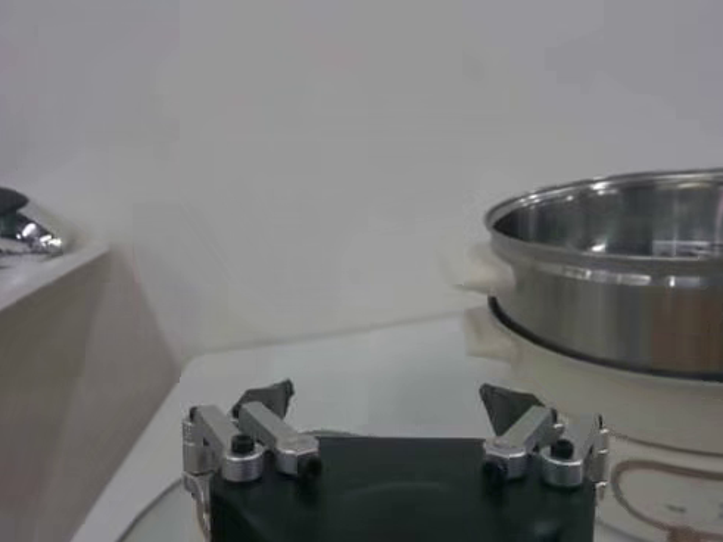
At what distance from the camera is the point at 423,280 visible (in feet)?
2.407

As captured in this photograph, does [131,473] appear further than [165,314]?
No

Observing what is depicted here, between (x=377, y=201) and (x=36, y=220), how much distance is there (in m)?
0.462

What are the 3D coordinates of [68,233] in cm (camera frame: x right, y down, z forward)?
(-40.7, -5.2, 67.6)

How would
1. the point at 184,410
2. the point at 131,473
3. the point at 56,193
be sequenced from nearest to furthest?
1. the point at 131,473
2. the point at 184,410
3. the point at 56,193

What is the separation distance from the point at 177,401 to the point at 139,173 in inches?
12.58

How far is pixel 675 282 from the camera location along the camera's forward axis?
0.847 ft

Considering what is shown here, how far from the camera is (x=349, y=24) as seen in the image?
63.1 cm

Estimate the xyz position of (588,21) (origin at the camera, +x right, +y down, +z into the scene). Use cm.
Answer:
(30.2, -33.1, 63.4)

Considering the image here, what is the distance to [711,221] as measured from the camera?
17.92 inches

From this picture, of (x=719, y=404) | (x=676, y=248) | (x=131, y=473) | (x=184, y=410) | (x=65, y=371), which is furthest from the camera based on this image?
(x=65, y=371)

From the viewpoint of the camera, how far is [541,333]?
13.18 inches

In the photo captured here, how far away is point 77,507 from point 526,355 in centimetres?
87.9

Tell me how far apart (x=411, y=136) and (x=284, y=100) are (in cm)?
17.9

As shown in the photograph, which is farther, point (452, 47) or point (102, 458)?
point (102, 458)

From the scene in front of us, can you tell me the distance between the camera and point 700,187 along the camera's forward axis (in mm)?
457

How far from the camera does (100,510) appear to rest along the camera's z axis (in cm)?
48.3

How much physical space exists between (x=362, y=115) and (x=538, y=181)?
0.269 metres

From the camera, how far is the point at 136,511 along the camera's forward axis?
0.471 meters

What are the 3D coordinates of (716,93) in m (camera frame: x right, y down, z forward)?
(0.494, -0.246, 0.658)

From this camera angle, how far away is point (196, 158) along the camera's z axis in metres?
0.677

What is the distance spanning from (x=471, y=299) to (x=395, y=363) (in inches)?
6.88

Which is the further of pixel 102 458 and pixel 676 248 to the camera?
pixel 102 458
